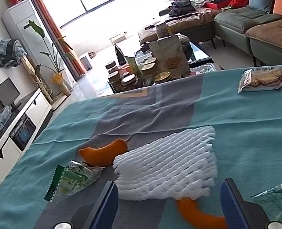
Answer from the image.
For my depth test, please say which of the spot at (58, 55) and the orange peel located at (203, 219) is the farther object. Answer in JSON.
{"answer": "spot at (58, 55)"}
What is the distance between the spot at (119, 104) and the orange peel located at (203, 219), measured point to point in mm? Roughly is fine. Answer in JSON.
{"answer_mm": 290}
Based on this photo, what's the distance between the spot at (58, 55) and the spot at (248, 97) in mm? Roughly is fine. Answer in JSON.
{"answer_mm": 3676}
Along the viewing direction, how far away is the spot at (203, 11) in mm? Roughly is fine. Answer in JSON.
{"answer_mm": 2356}
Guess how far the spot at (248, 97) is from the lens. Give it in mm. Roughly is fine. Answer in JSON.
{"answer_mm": 266}
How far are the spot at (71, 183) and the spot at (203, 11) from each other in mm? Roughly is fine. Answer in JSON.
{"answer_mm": 2590}
